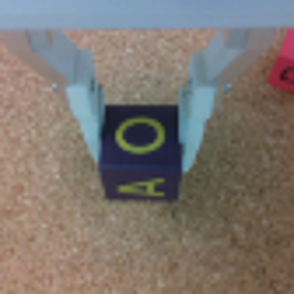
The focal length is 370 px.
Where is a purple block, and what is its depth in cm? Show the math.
Pixel: (141, 152)
Endpoints: (103, 152), (180, 152)
Apparent span = 180 - 103 = 77 px
Physical span: about 3.7 cm
Depth = focal length * physical span / apparent span = 370 * 3.7 / 77 = 17.8 cm
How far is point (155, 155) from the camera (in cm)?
17.6
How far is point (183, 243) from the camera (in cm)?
23.3
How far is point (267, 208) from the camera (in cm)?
23.8
